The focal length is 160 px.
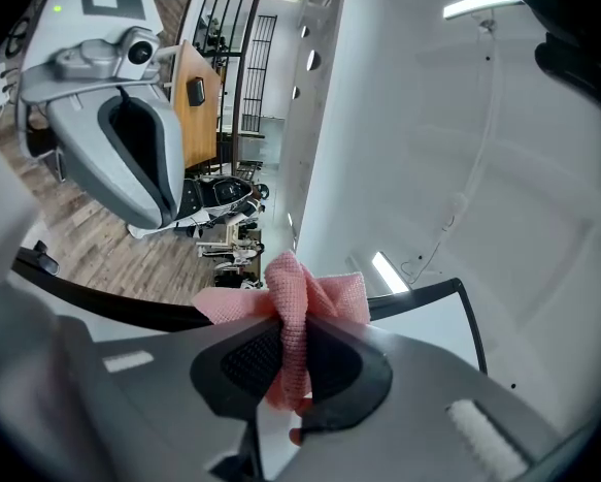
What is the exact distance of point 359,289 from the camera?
0.11m

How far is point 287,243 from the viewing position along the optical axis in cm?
591.1

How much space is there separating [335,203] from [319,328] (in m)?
2.78

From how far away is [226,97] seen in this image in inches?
139.42

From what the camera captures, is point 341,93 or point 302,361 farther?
point 341,93

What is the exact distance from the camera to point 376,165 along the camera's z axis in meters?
2.39

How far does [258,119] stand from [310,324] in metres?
7.79

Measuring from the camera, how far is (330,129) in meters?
1.89

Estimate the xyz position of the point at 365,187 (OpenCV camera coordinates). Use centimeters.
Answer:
(118.0, -96.2, 261.9)

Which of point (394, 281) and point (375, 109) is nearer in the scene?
point (394, 281)

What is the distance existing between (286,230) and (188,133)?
16.872ft

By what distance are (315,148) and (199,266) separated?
328.3cm

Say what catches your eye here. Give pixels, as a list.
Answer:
- cloth [300,300]

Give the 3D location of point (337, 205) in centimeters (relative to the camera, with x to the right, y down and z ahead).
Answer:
(67.6, -63.3, 274.6)

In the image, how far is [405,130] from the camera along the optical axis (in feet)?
6.37

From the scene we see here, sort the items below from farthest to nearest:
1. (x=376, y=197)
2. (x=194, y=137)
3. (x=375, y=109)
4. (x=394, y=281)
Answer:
(x=376, y=197) > (x=375, y=109) > (x=394, y=281) > (x=194, y=137)

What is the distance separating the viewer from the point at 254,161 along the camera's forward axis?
21.483 feet

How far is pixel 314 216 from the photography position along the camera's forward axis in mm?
2738
